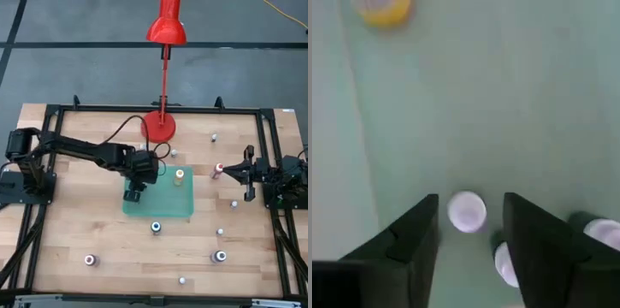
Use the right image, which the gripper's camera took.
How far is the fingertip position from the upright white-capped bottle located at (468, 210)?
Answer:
1.1 inches
